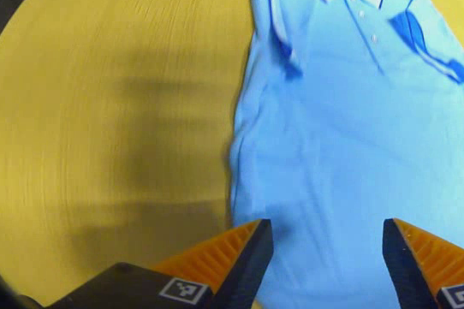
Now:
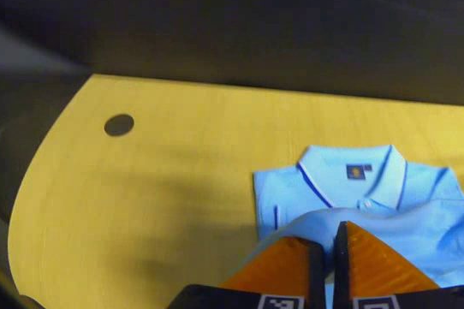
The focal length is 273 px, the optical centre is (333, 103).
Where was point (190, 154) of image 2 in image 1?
out of view
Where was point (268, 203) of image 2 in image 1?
out of view
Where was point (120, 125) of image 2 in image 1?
out of view
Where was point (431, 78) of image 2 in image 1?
out of view
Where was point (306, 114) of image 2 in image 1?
out of view
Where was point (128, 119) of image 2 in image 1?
out of view
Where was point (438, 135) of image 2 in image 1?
out of view
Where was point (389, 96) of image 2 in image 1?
out of view
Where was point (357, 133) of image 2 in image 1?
out of view
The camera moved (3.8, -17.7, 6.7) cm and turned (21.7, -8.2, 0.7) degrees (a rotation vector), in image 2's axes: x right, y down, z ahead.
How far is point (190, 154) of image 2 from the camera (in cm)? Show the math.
Same point in image 1: out of view, so can't triangulate
Depth by eye ≈ 35.9 cm
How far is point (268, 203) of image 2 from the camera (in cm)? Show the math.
Same point in image 1: out of view, so can't triangulate
Depth by eye ≈ 32.1 cm
